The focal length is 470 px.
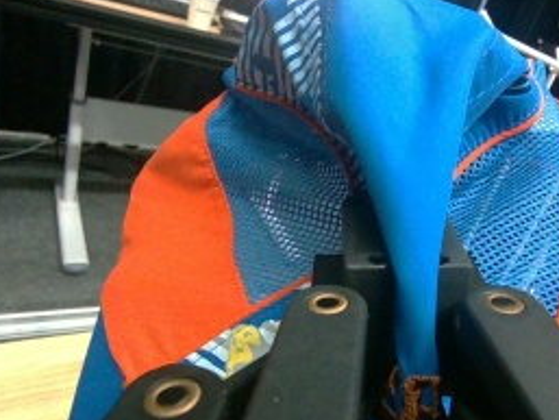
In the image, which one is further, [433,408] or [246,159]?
[246,159]

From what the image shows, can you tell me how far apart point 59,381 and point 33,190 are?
145.2cm

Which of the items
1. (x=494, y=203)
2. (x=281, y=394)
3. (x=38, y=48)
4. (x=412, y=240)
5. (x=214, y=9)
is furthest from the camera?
(x=38, y=48)

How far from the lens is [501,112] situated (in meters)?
0.128

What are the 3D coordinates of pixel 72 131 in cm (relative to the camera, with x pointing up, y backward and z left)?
(24.5, -157.8, 63.8)

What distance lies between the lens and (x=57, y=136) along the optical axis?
2026 mm

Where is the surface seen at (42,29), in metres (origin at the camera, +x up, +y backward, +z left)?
(0.648, -1.819, 0.838)

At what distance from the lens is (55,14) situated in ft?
2.998

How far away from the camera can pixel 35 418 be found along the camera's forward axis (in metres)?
0.421

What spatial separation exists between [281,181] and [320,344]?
7.1cm

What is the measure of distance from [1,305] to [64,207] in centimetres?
43.1

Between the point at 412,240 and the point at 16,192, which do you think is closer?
the point at 412,240

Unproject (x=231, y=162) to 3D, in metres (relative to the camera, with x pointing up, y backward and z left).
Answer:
(0.014, -0.144, 0.014)

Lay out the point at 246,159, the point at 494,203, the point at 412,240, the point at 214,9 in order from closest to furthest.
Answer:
the point at 412,240 → the point at 494,203 → the point at 246,159 → the point at 214,9

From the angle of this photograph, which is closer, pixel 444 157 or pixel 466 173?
pixel 444 157

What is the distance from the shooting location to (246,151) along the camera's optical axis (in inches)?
5.61

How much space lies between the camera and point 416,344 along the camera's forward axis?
7.6 centimetres

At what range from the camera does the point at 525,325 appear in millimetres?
64

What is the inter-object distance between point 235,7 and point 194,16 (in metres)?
0.359

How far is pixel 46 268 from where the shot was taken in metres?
1.433

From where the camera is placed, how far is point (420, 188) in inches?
3.48

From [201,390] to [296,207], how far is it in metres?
0.068

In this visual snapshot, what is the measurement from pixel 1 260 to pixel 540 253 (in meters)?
1.555
